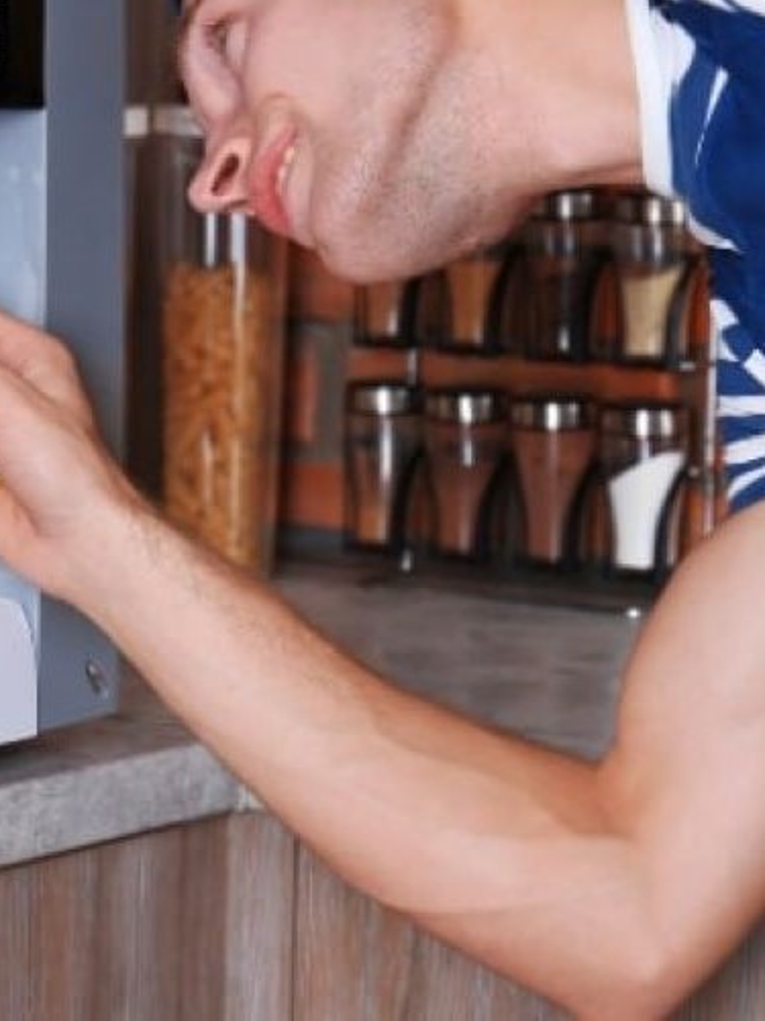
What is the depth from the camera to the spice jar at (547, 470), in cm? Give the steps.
Edge pixels: (552, 395), (557, 565)
Physical size parallel to the image plane ≈ 11.1 cm
Apparent size = √((557 − 552)² + (565 − 395)²) = 170 px
Focal length ≈ 5760 px
Depth = focal length × physical size ÷ apparent size = 5760 × 11.1 ÷ 170 = 376.1 cm
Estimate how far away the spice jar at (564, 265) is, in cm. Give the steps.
Edge pixels: (560, 192), (560, 359)
Physical size parallel to the image plane ≈ 10.9 cm
Apparent size = 359 − 192 = 167 px
Depth = focal length × physical size ÷ apparent size = 5760 × 10.9 ÷ 167 = 376.0 cm
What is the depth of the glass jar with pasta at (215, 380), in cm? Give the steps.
Edge pixels: (189, 134), (180, 525)
Physical size parallel to the image plane ≈ 25.0 cm
Apparent size = √((189 − 180)² + (525 − 134)²) = 391 px
Depth = focal length × physical size ÷ apparent size = 5760 × 25.0 ÷ 391 = 368.3 cm
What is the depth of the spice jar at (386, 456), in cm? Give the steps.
Edge pixels: (383, 381), (379, 552)
Physical size parallel to the image plane ≈ 11.5 cm
Apparent size = √((383 − 379)² + (552 − 381)²) = 171 px
Depth = focal length × physical size ÷ apparent size = 5760 × 11.5 ÷ 171 = 387.4 cm
